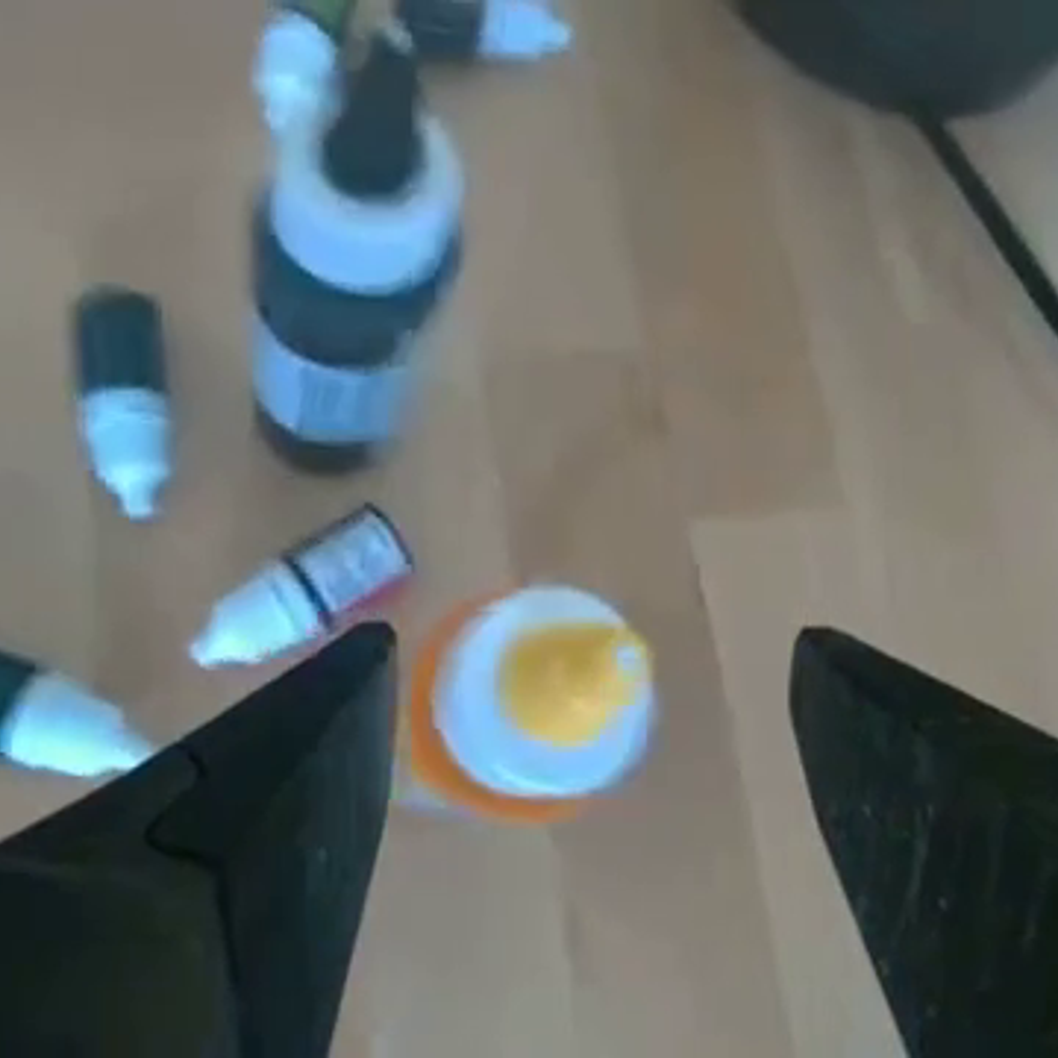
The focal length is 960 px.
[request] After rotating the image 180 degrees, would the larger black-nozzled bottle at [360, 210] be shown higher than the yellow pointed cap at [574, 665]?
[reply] no
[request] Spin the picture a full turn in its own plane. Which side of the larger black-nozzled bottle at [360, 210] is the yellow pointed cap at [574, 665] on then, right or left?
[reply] right
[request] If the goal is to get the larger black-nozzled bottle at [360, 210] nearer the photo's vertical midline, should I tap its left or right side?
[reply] left
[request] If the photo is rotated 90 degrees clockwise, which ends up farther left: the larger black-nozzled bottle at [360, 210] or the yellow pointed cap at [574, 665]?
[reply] the yellow pointed cap
